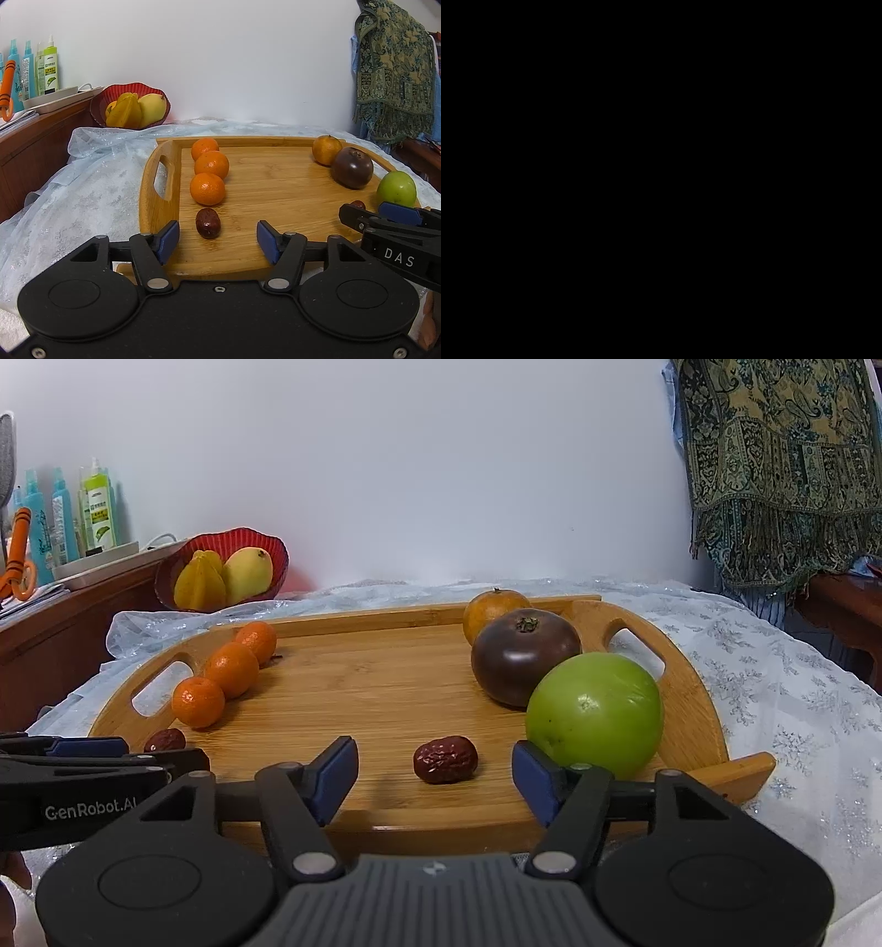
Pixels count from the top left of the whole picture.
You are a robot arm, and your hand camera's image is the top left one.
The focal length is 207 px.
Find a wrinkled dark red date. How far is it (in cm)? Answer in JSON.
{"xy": [207, 223], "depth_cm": 17.0}
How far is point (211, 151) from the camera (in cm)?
24.7
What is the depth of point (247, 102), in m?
0.66
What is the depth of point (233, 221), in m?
0.20
